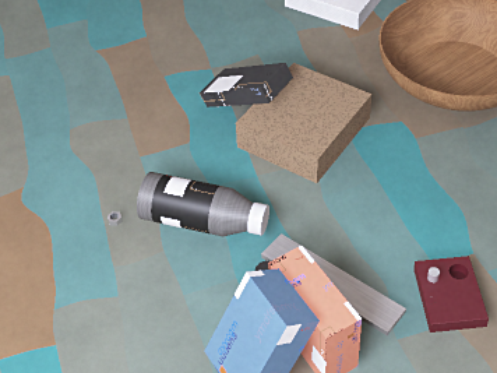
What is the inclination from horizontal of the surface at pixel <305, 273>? 0 deg
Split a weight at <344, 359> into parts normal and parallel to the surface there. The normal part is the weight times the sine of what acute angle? 0 deg
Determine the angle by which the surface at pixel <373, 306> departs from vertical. 90 deg
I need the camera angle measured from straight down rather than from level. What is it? 42 deg
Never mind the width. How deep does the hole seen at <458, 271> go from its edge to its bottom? 11 mm
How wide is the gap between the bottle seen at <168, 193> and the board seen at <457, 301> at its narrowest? 148 mm
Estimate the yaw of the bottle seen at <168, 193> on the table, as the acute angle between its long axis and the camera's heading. 70 deg
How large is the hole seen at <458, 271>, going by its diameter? 18 mm
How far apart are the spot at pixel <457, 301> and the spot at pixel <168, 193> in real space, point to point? 290 mm
